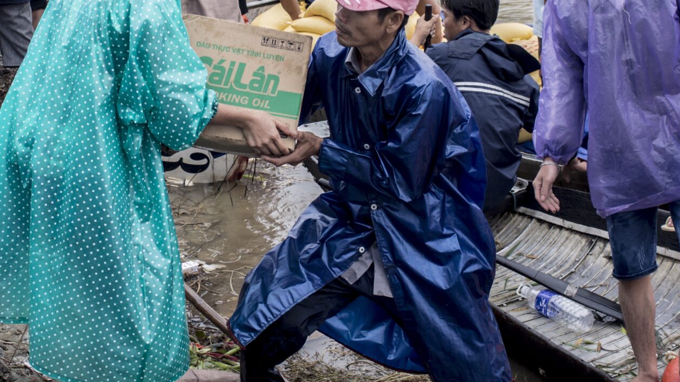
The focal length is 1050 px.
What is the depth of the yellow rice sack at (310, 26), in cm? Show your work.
Endpoints: (290, 22), (335, 29)
Actual span ≈ 29.0 cm
Apparent span = √((335 − 290)² + (29 − 22)²) = 46 px
Depth = focal length × actual span ÷ apparent span = 1050 × 29.0 ÷ 46 = 662.0 cm
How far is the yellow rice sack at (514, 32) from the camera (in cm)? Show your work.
Endpoints: (490, 33), (533, 31)
Actual span ≈ 27.4 cm
Apparent span = √((533 − 490)² + (33 − 31)²) = 43 px
Depth = focal length × actual span ÷ apparent span = 1050 × 27.4 ÷ 43 = 669.1 cm
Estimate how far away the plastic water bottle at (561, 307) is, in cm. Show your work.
Endpoints: (517, 289), (594, 324)
Actual span ≈ 37.2 cm
Apparent span = √((594 − 517)² + (324 − 289)²) = 85 px
Depth = focal length × actual span ÷ apparent span = 1050 × 37.2 ÷ 85 = 459.5 cm
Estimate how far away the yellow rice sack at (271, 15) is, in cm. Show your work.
Endpoints: (253, 25), (282, 5)
Actual span ≈ 24.9 cm
Apparent span = √((282 − 253)² + (25 − 5)²) = 35 px
Depth = focal length × actual span ÷ apparent span = 1050 × 24.9 ÷ 35 = 747.0 cm
